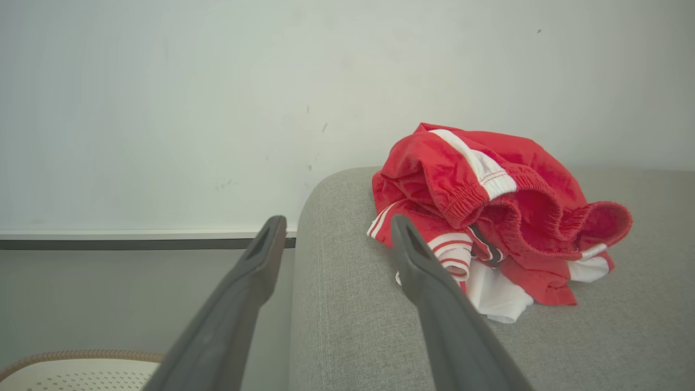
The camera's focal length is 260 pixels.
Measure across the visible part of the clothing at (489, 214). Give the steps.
True size ≈ 20.7 cm
Edge pixels: (392, 147), (586, 281)
Apparent size = √((586 − 392)² + (281 − 147)²) = 236 px
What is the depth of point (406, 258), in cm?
8.9
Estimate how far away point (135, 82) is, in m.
0.439
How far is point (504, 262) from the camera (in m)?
0.234
